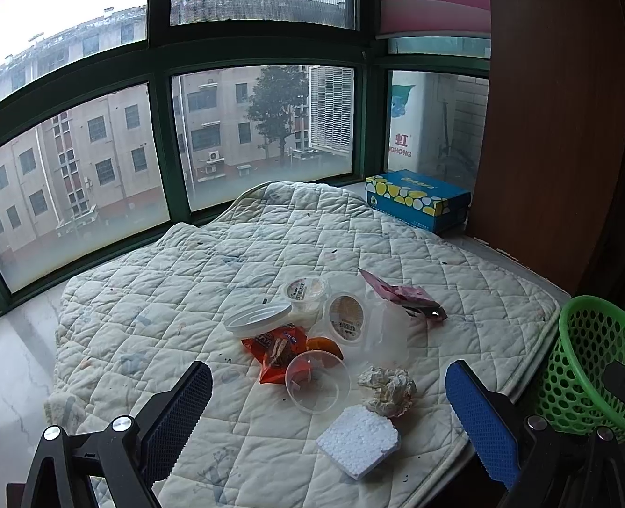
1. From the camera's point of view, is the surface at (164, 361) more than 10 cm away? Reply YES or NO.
YES
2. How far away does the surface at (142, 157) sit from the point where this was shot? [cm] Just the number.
59.2
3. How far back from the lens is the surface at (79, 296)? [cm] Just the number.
45.8
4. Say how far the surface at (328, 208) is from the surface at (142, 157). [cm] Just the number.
49.1
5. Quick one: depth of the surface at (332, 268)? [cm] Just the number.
50.3
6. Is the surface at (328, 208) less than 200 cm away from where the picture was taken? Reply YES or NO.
YES
